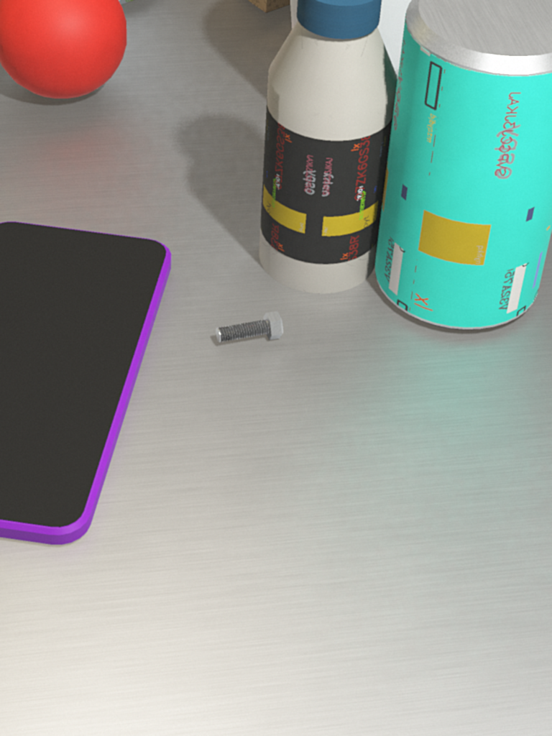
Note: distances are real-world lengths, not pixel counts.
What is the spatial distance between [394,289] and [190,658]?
0.601 feet

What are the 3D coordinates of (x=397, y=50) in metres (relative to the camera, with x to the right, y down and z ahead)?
(0.051, -0.133, 0.617)

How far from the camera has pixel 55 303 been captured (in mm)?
562

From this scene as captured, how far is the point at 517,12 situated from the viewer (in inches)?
20.21

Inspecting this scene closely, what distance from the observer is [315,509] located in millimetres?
503

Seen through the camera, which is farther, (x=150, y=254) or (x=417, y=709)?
(x=150, y=254)

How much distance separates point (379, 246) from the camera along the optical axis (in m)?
0.580

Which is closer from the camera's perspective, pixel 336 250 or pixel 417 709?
pixel 417 709

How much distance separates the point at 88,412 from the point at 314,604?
0.359ft

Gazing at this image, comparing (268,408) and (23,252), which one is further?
(23,252)

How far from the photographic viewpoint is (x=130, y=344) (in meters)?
0.547

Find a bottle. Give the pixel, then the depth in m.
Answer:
(326, 147), 0.539 m

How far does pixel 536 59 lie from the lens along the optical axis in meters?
0.493

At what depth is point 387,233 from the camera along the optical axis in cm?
56.5

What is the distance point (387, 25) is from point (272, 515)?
22.3cm

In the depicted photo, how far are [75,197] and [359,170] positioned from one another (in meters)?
0.139

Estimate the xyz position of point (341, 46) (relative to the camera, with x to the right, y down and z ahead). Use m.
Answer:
(0.023, -0.114, 0.521)

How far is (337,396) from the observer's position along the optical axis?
1.786 ft
